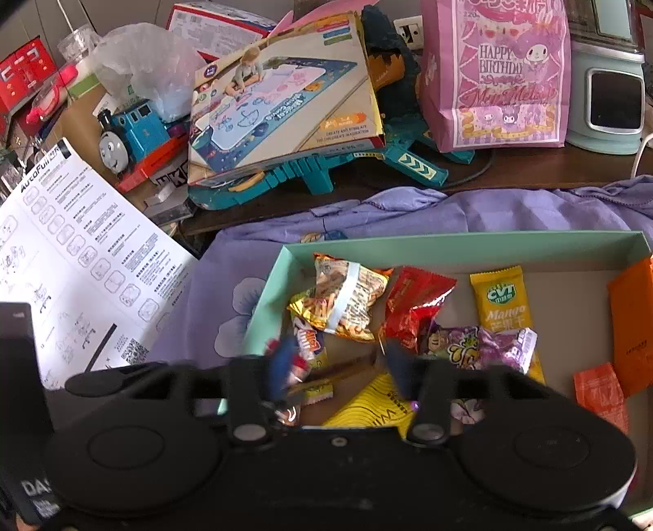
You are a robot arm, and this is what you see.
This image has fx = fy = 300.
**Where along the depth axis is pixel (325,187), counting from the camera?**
17.4 inches.

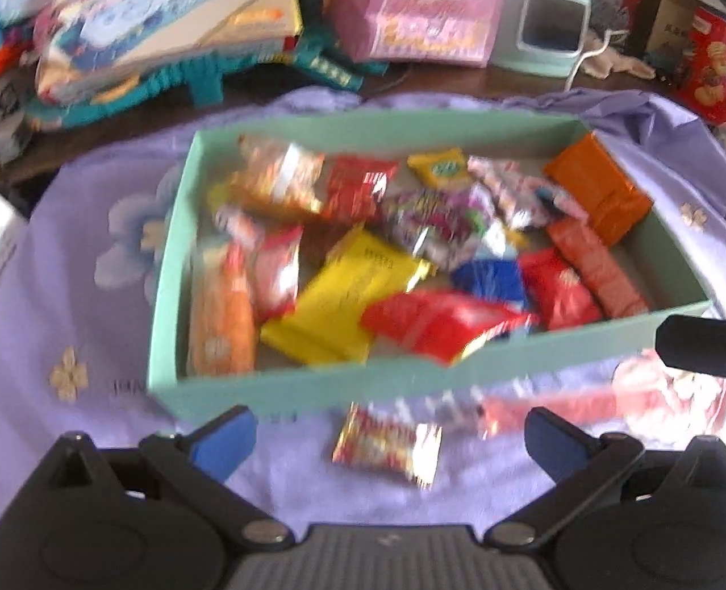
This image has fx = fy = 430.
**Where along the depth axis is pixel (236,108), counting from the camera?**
17.8 inches.

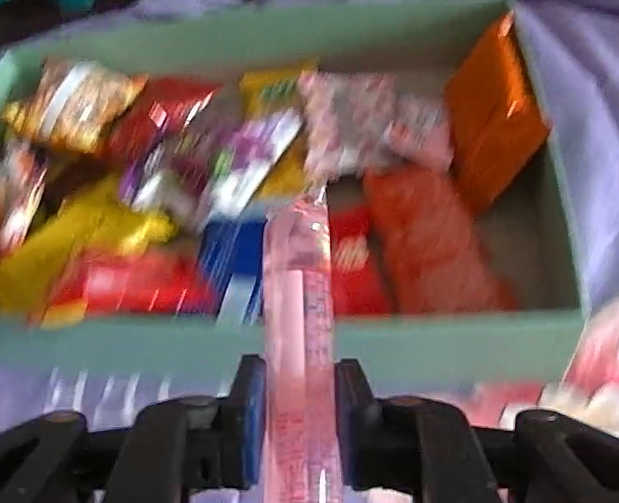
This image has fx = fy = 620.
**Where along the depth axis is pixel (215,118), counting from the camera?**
16.0 inches.

